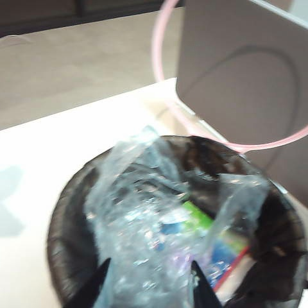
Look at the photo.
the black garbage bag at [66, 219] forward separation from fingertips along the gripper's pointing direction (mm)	140
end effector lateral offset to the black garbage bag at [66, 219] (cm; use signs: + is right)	-10.0
